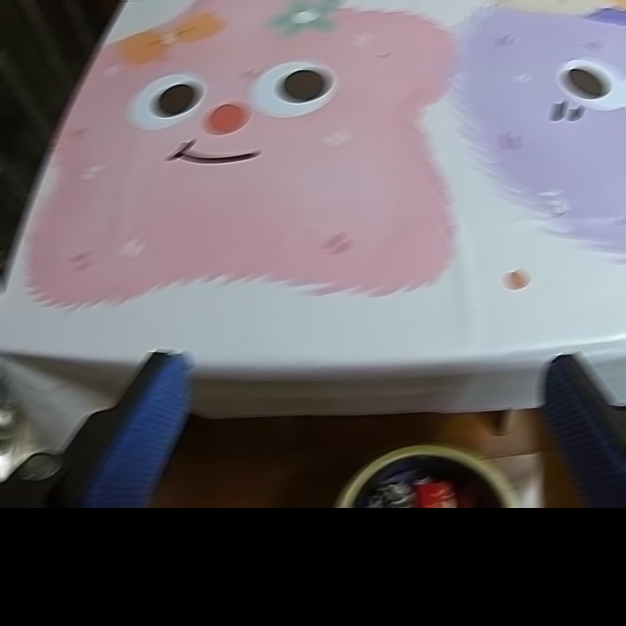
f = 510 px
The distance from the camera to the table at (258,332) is 312 mm.
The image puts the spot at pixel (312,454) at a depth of 823 mm.
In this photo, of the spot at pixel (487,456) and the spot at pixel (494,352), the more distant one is the spot at pixel (487,456).
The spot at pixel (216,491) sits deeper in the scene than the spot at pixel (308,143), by 430 mm.
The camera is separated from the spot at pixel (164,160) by 389 mm.
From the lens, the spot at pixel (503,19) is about 434 mm away.
